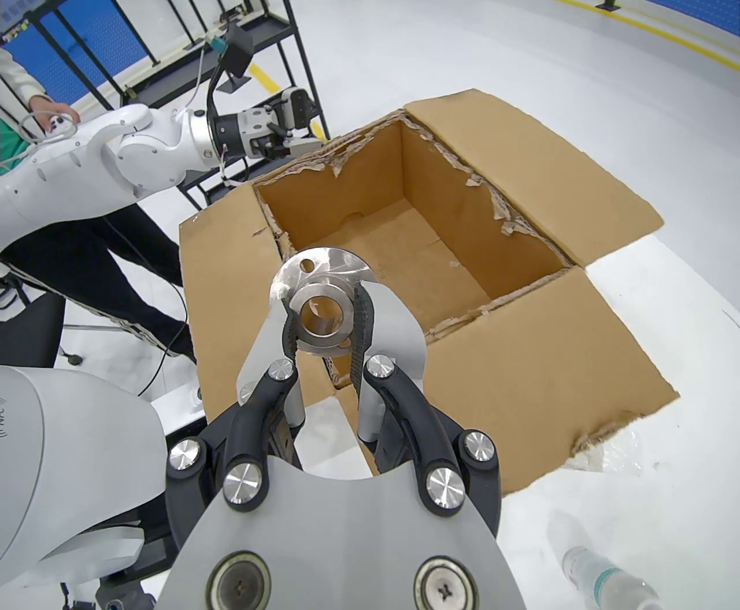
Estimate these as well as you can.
estimated 3D distance, point [511, 417] to point [579, 501] = 20.1 cm
point [217, 523] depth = 5.4 cm
estimated depth of point [622, 509] = 25.8 cm
point [522, 218] depth estimate = 25.7 cm
additional distance point [82, 21] beyond point [511, 417] = 194.0 cm
